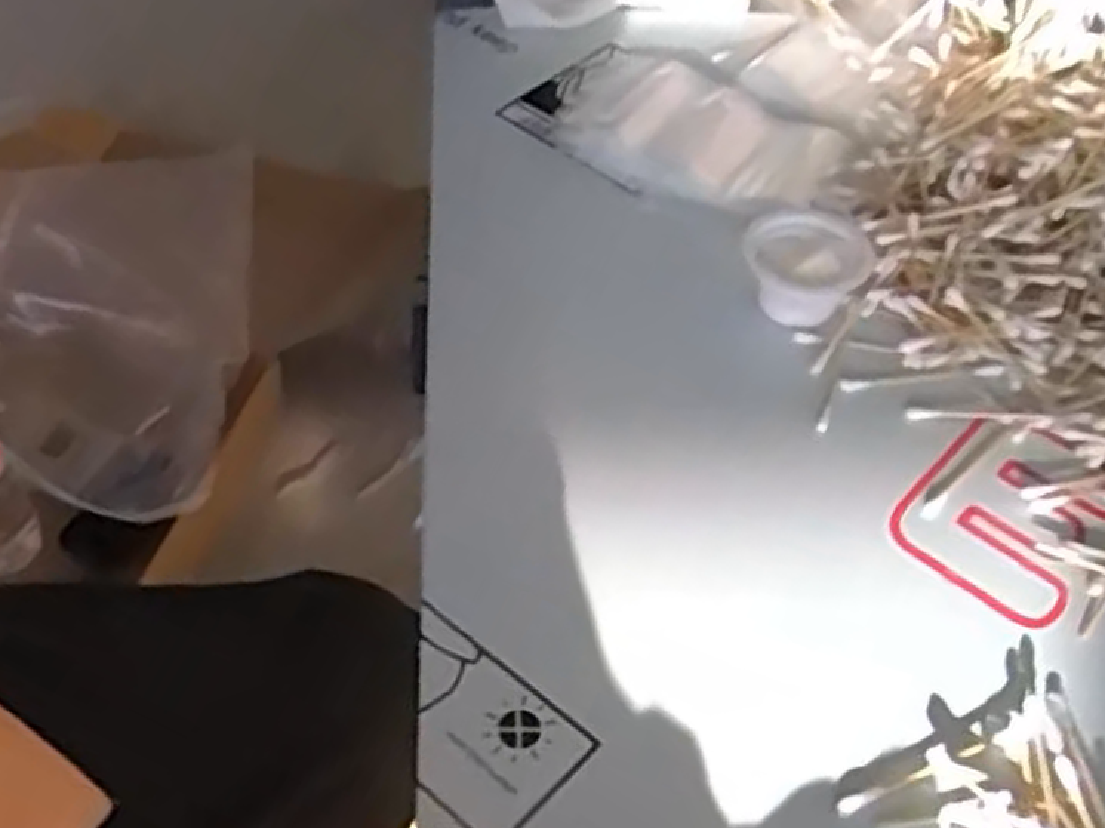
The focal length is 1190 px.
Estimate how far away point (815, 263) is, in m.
0.503
